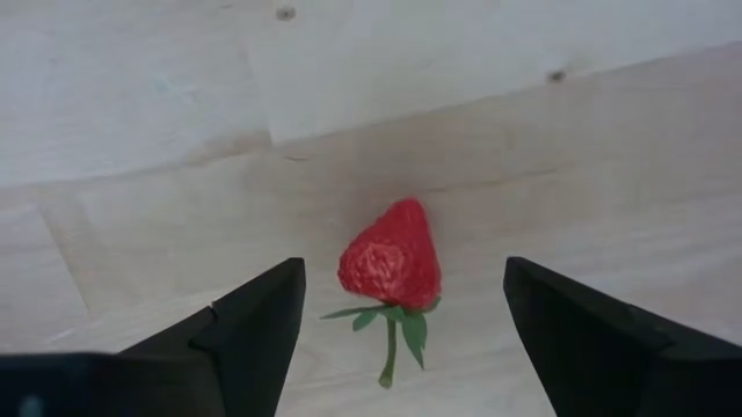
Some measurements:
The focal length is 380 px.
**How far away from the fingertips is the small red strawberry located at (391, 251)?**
approximately 10 millimeters

